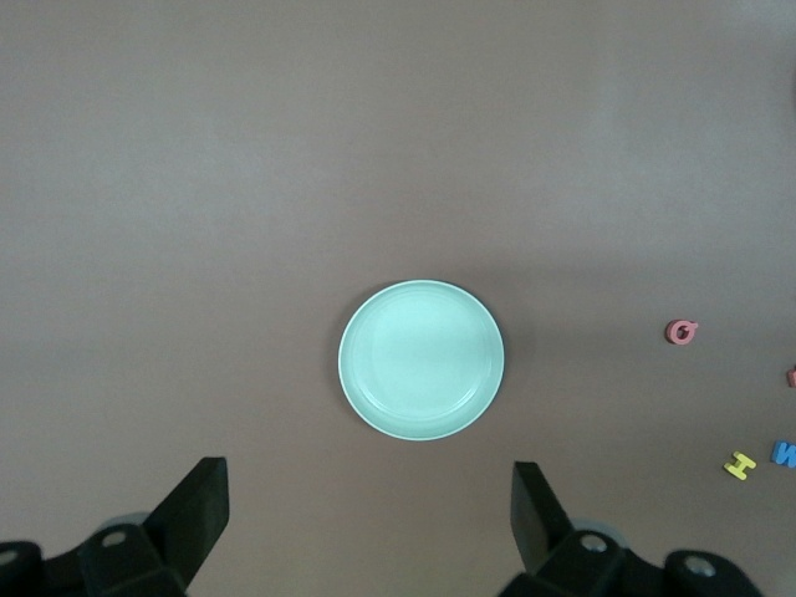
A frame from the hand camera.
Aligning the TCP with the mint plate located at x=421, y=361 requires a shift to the right.
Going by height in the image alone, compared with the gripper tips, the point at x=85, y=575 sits lower.
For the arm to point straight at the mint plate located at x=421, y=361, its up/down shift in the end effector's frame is 4.7 centimetres down.
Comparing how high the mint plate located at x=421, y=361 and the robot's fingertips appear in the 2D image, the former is higher.
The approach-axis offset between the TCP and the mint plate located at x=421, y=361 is 43.4 centimetres.
